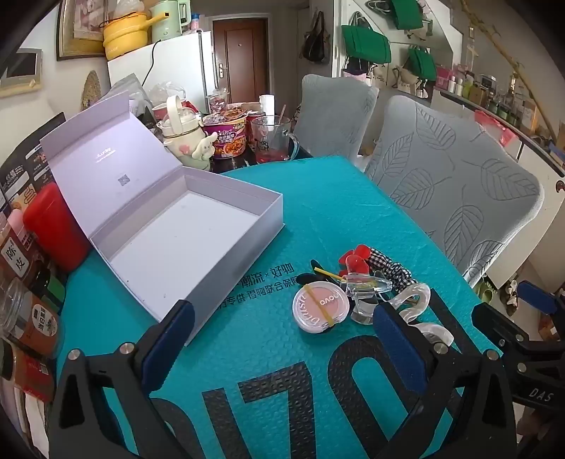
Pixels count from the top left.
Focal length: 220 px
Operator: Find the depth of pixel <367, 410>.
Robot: Roughly 5.9 inches from the viewpoint.
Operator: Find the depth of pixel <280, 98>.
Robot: Roughly 117.5 inches from the viewpoint.
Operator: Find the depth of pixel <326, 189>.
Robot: Roughly 15.1 inches from the viewpoint.
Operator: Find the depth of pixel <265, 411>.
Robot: Roughly 6.1 inches from the viewpoint.
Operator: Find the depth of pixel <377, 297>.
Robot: Roughly 8.4 inches from the viewpoint.
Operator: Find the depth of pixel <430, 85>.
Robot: Roughly 59.1 inches from the viewpoint.
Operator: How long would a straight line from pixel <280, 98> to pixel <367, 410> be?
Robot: It comes to 147.5 inches.
